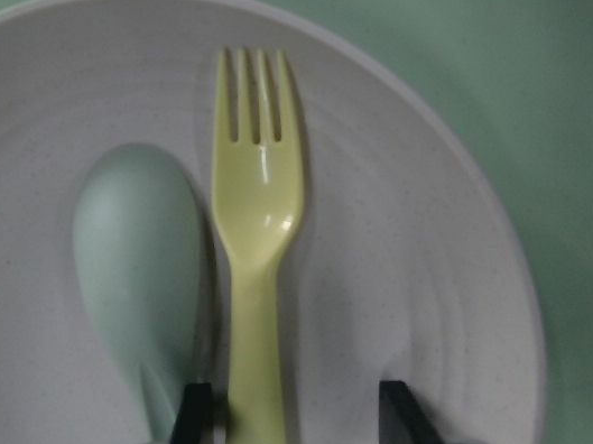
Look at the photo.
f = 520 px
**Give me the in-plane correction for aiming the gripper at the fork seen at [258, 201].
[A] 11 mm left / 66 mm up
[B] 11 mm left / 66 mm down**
A

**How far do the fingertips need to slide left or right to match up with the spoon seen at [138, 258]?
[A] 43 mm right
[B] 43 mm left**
B

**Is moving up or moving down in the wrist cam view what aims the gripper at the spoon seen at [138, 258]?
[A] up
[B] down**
A

